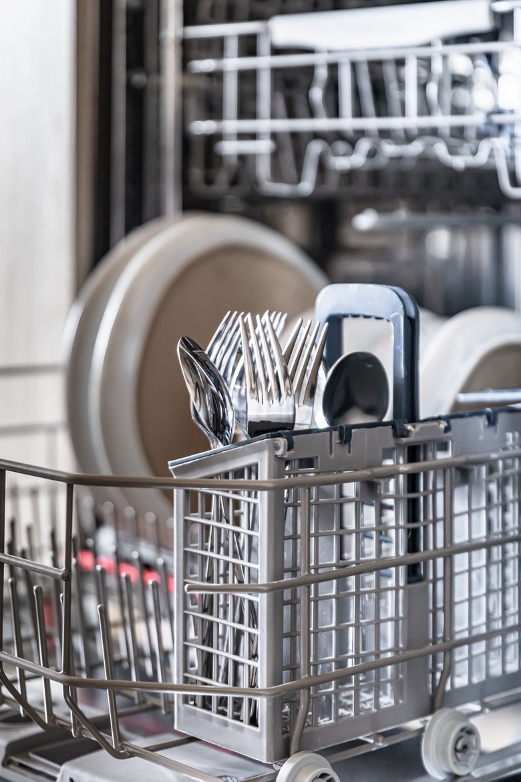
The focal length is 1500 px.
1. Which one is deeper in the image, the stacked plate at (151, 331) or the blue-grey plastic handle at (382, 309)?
the stacked plate
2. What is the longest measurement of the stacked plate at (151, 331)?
11.2 inches
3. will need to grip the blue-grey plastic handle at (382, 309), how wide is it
2.5 inches
